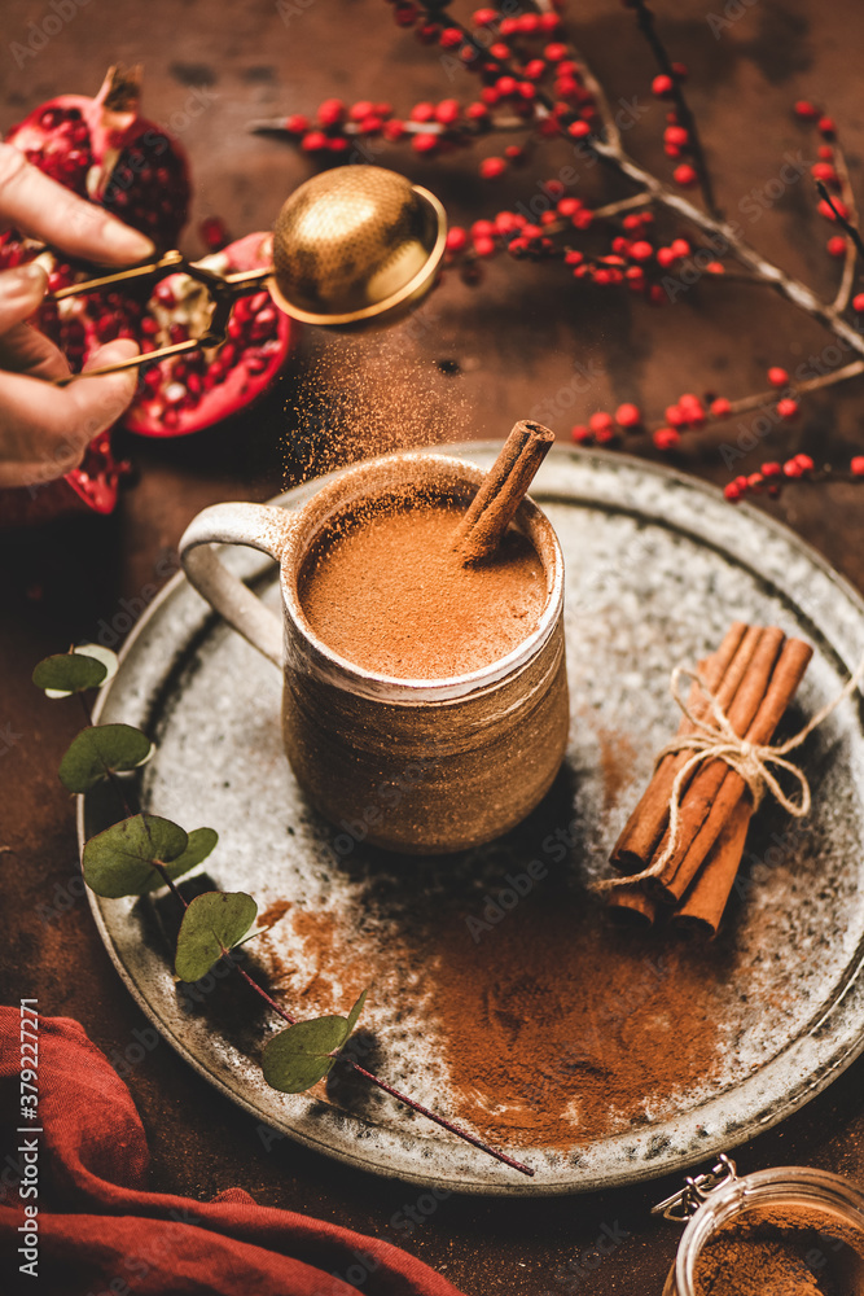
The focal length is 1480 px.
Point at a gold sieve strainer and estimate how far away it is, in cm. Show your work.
Position in the image: (316, 259)
Edge pixels: (56, 380), (444, 217)
Size in the image = sqrt((444 - 56)^2 + (380 - 217)^2) = 421 px
Real size: about 12.9 cm
Distance = focal length * real size / size in the image = 1480 * 12.9 / 421 = 45.3 cm
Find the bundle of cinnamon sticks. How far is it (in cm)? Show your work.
Position in the image: (707, 788)
Edge pixels: (648, 923), (772, 627)
Size in the image = sqrt((772 - 648)^2 + (923 - 627)^2) = 321 px
Real size: about 9.2 cm
Distance = focal length * real size / size in the image = 1480 * 9.2 / 321 = 42.4 cm
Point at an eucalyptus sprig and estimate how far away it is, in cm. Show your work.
Position in the image: (204, 916)
Edge pixels: (33, 675), (522, 1173)
Size in the image = sqrt((522 - 33)^2 + (1173 - 675)^2) = 698 px
Real size: about 18.9 cm
Distance = focal length * real size / size in the image = 1480 * 18.9 / 698 = 40.1 cm
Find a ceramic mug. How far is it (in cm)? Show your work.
Position in the image: (382, 719)
Edge pixels: (262, 506), (511, 824)
Size in the image = sqrt((511 - 262)^2 + (824 - 506)^2) = 404 px
Real size: about 10.5 cm
Distance = focal length * real size / size in the image = 1480 * 10.5 / 404 = 38.5 cm
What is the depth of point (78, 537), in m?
0.532
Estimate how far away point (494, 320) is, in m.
0.574
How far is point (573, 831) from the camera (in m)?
0.434
